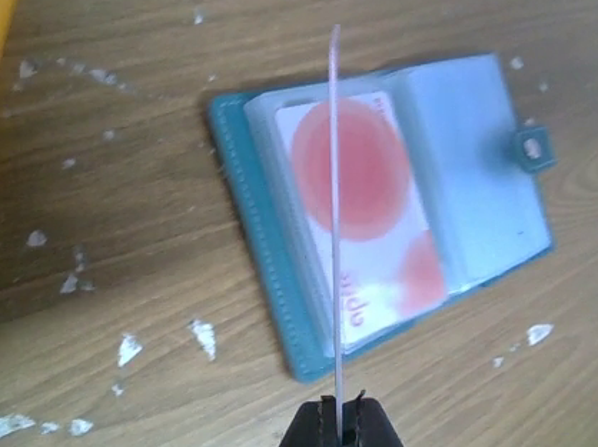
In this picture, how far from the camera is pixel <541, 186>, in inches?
Roughly 11.1in
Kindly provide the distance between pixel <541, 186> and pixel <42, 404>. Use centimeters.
Roughly 24.2cm
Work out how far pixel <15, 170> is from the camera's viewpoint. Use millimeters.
Roughly 167mm
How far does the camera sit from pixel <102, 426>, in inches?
Roughly 6.6in
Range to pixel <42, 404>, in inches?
Roughly 6.4in
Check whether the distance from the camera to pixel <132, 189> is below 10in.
Yes
